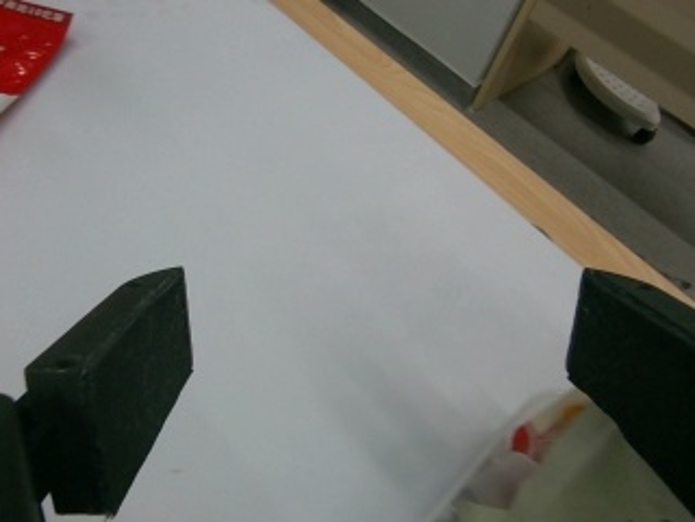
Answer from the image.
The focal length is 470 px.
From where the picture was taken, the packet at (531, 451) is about 263 mm away.
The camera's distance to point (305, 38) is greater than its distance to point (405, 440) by 217 mm.
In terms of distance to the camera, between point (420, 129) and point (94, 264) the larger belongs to point (420, 129).
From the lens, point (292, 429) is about 269 mm away.
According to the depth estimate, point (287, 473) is 256 mm from the camera.
